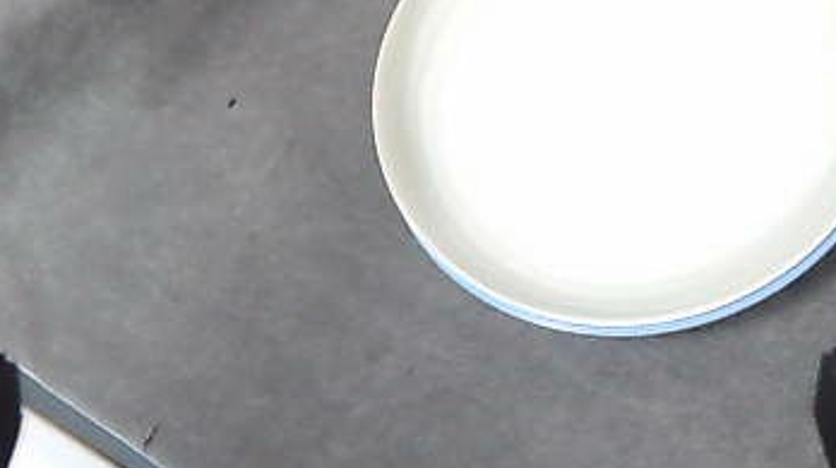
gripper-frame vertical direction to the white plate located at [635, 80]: down
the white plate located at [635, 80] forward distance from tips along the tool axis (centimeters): 32.1
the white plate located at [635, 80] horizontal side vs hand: right
